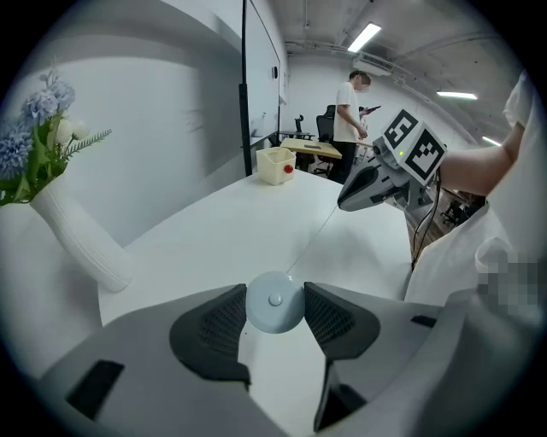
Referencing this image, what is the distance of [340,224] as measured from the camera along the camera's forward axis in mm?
322

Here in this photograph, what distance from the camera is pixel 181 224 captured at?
30.5 cm

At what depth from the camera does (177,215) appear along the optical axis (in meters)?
0.332

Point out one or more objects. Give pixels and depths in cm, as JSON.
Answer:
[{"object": "round tape measure", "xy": [274, 297], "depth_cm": 10.3}]

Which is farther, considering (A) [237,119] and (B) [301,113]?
(B) [301,113]

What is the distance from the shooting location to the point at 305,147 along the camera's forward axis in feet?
4.079

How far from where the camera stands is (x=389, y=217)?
0.349 m

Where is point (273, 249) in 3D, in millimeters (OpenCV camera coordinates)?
(1, 64, 263)

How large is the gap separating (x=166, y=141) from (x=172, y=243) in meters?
0.522

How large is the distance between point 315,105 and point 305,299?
15.167 feet

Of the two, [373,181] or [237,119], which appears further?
[237,119]

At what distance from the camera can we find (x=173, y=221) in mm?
313

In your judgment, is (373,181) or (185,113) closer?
(373,181)

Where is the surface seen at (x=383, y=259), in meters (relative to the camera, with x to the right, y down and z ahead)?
(0.254, 0.093, 0.237)

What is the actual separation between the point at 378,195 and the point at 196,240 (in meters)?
0.369

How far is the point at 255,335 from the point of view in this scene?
0.147 meters

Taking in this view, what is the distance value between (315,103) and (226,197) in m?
4.399

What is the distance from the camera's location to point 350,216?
13.67 inches
